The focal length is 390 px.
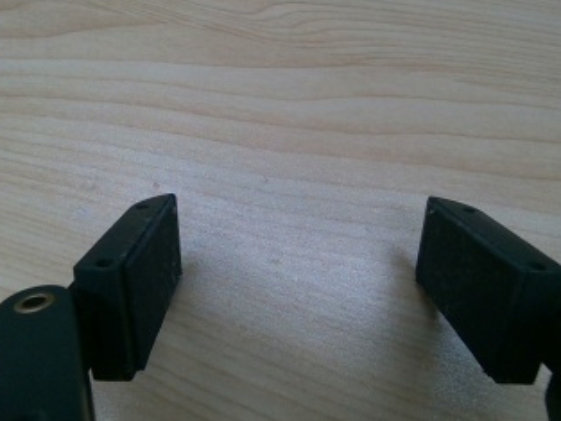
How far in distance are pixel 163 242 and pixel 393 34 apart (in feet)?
0.406

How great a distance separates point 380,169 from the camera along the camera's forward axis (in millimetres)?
122

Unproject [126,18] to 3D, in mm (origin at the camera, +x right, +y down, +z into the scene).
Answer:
(-62, -77, 153)

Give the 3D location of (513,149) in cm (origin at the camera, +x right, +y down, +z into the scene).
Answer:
(7.5, -2.0, 12.7)

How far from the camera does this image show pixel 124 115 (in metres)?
0.129

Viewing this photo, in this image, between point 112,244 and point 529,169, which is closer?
point 112,244

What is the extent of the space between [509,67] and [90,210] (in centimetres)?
15.3

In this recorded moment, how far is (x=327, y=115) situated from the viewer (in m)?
0.131

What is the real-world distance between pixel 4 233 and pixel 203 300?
61 millimetres

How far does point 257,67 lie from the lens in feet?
0.466

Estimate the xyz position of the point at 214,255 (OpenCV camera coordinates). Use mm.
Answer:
(-18, 12, 107)

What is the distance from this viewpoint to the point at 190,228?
4.35 inches

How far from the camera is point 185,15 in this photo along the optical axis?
15.5 cm

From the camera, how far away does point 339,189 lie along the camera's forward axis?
11.8 cm

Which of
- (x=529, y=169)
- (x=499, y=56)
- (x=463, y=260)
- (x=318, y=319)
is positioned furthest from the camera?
(x=499, y=56)

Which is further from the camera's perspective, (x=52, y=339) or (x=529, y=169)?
(x=529, y=169)

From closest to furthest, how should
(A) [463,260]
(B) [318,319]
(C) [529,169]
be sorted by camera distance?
(A) [463,260] < (B) [318,319] < (C) [529,169]

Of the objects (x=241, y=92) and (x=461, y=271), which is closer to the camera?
(x=461, y=271)

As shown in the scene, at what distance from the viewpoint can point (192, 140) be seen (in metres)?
0.125

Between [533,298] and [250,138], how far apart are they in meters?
0.089

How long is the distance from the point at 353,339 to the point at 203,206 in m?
0.055

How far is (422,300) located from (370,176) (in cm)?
3.9

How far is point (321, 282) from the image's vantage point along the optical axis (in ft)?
0.343
